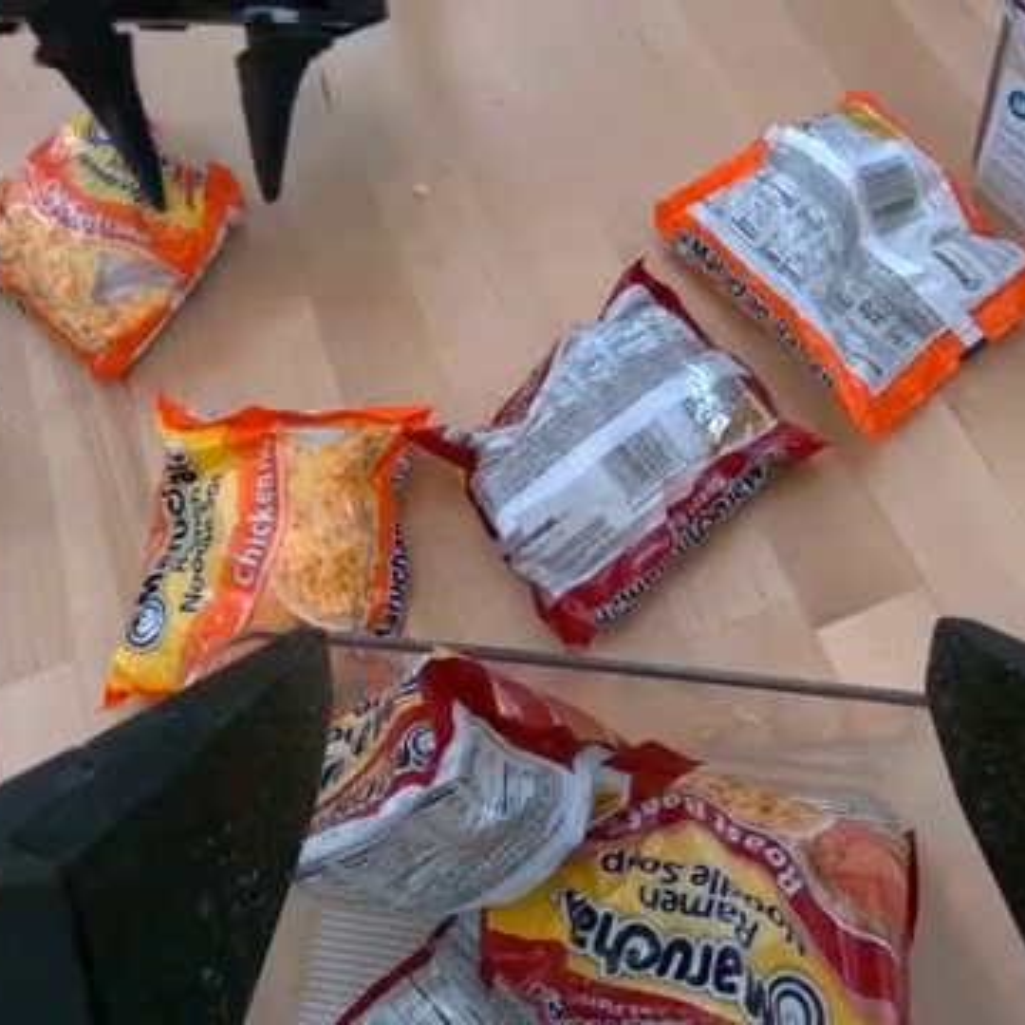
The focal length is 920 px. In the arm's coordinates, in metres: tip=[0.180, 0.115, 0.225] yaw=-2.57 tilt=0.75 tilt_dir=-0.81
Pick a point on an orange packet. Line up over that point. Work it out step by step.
Orange packet: at (274, 556)
Where the gripper would land: (691, 797)
Error right in the image ≈ -0.153 m
Error up in the image ≈ 0.090 m
Image right, in the arm's axes = (cos(yaw), sin(yaw)) = (cos(-2.57), sin(-2.57)) = (-0.841, -0.541)
Image up, in the arm's axes = (-sin(yaw), cos(yaw)) = (0.541, -0.841)
Move = error right · image right + error up · image up = -0.153 · (-0.841, -0.541) + 0.090 · (0.541, -0.841) = (0.177, 0.007) m
Target = tip + move = (0.180, 0.115) + (0.177, 0.007) = (0.357, 0.122) m
Distance to move = √(0.177² + 0.007²) = 0.177 m
Lined up to begin with (within 0.02 m)? 0.177 ≥ 0.02, so no
